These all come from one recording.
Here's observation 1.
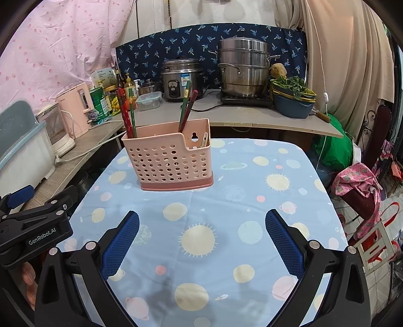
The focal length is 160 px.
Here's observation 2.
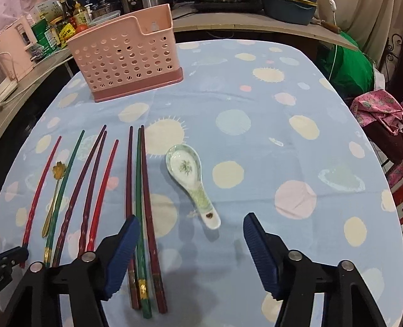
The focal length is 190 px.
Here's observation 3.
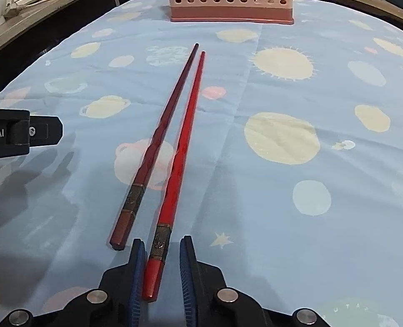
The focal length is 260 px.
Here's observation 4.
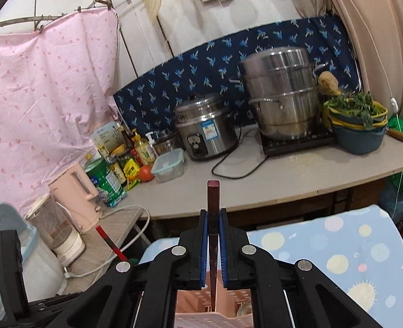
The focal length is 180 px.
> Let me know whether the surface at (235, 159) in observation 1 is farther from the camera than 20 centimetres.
yes
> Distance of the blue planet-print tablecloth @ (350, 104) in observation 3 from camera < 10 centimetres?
no
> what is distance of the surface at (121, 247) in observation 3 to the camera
approximately 12.5 centimetres
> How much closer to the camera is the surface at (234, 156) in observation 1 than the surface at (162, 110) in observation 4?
58.7 centimetres
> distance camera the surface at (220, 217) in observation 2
approximately 18.5 centimetres
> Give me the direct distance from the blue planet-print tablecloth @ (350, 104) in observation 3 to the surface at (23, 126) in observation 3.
approximately 23.2 centimetres
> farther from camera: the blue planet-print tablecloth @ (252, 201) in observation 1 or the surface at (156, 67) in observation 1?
the surface at (156, 67) in observation 1
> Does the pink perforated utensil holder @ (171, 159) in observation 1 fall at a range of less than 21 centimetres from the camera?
no
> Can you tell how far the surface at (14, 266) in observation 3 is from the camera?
approximately 11.7 centimetres
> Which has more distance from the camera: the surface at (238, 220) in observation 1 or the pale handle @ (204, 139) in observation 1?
the pale handle @ (204, 139) in observation 1
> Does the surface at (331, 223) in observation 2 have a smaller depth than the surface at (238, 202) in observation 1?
yes
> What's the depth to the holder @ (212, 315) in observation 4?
approximately 15.4 centimetres
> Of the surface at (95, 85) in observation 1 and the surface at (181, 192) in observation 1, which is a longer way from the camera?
the surface at (95, 85) in observation 1
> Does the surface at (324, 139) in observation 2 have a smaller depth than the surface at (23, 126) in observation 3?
no
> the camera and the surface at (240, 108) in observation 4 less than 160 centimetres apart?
yes
